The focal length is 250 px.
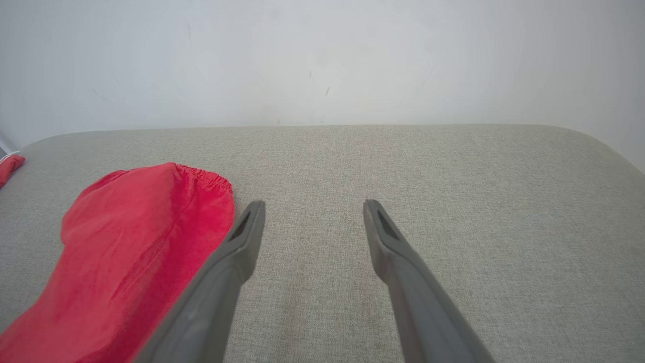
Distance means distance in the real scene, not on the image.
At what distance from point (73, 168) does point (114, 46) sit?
1.054 ft

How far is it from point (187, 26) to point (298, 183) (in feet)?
1.36

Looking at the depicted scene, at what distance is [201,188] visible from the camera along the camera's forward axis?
0.22m

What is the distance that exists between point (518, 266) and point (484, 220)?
46 mm

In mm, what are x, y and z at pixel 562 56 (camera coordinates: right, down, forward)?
(421, -216, 407)

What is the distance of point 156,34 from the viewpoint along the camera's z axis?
47.1 cm

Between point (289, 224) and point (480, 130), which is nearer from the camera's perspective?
point (289, 224)

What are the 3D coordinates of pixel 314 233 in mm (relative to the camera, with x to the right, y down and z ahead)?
(-6, 47, 219)

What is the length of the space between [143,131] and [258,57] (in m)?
0.25

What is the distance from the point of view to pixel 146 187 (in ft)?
0.59

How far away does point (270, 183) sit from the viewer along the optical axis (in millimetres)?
273

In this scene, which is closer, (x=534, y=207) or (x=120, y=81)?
(x=534, y=207)

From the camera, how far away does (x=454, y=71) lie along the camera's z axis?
0.45 meters

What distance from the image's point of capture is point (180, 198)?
0.20m

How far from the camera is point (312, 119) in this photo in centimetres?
55.3

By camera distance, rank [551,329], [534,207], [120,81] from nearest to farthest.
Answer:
[551,329] < [534,207] < [120,81]

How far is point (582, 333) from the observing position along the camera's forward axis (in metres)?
0.15

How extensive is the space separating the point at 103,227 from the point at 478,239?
0.28 m

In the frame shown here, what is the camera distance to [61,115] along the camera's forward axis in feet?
2.10

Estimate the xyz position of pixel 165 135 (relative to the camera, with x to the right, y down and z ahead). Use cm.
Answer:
(-25.6, -7.4, 40.1)

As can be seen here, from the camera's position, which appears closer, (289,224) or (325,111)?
(289,224)

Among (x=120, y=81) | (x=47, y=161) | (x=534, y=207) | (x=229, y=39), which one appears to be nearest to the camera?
(x=534, y=207)

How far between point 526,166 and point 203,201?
34.7 cm
